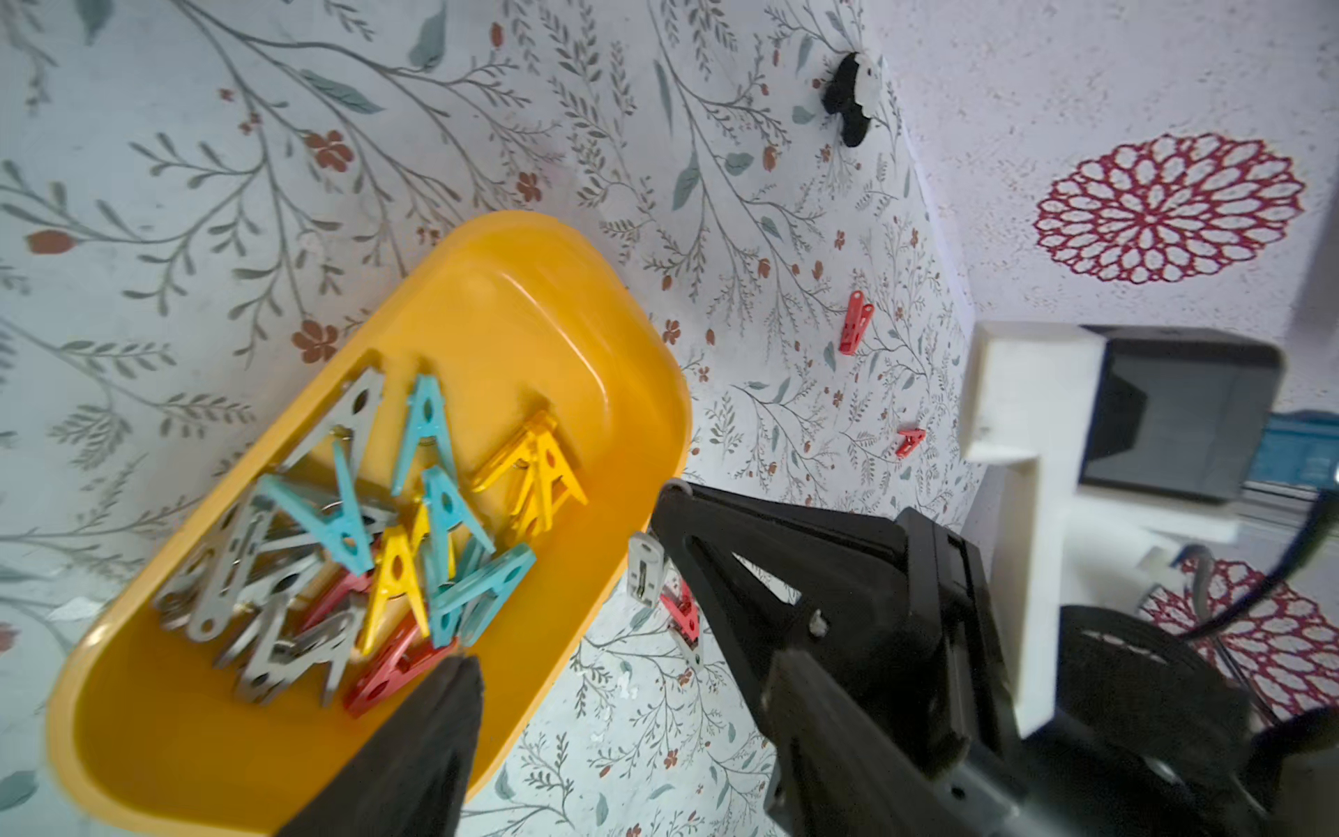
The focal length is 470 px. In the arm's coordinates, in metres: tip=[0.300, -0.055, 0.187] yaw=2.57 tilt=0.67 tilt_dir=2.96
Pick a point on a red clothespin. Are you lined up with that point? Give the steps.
Red clothespin: pixel (858, 312)
Spot straight below the gripper: (424, 453)
Gap right in the picture ≈ 0.405 m
Gap up in the picture ≈ 0.056 m
Picture right, in the arm's axes = (cos(yaw), sin(yaw)) = (cos(2.57), sin(2.57)) = (-0.841, 0.541)
Picture up, in the arm's axes = (-sin(yaw), cos(yaw)) = (-0.541, -0.841)
Move = gap right × picture right + gap up × picture up = 0.405 × (-0.841, 0.541) + 0.056 × (-0.541, -0.841) = (-0.371, 0.172) m
Goal = tip + move = (0.300, -0.055) + (-0.371, 0.172) = (-0.071, 0.117) m
Distance to move = √((-0.371)² + 0.172²) = 0.409 m
Lined up (within 0.02 m)? 0.409 ≥ 0.02, so no
